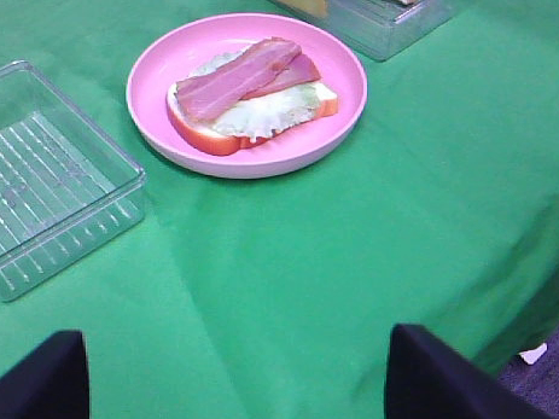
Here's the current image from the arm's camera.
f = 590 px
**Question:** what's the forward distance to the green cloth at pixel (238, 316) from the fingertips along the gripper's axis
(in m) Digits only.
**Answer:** 0.253

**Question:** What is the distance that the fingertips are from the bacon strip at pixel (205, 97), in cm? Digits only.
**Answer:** 41.3

